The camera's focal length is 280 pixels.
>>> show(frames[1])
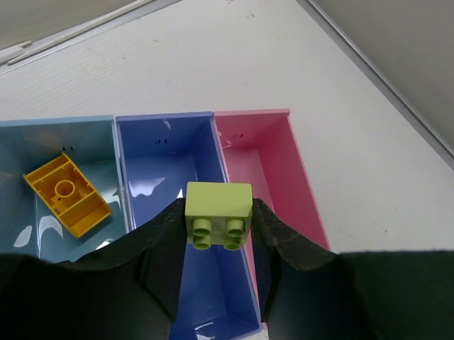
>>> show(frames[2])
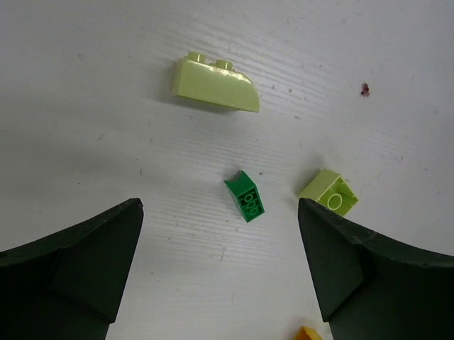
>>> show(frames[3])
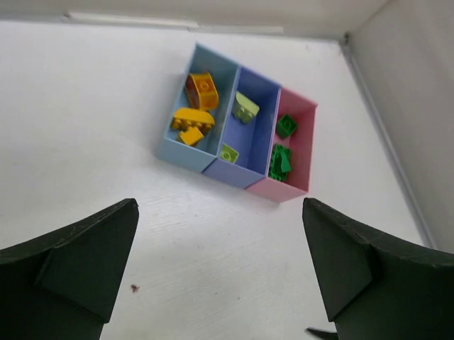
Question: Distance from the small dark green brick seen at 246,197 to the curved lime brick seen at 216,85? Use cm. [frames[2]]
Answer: 8.0 cm.

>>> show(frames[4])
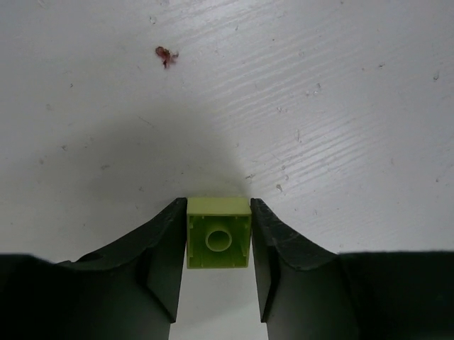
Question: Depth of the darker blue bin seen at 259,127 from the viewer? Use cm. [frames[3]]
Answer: 47.1 cm.

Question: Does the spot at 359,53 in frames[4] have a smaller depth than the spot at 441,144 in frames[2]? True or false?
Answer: True.

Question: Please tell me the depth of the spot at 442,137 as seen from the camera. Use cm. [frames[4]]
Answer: 16.3 cm.

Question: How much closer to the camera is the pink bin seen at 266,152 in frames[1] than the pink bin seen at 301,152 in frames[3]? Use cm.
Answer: 16.8 cm.

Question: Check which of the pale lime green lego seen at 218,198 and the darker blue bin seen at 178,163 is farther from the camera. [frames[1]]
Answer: The darker blue bin.

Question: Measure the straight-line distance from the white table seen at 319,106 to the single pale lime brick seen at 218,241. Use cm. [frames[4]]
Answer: 8.7 cm.

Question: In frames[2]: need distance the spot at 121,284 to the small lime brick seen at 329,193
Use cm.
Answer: 15.2 cm.

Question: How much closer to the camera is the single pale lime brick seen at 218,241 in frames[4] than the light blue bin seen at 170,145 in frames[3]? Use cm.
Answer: 22.3 cm.

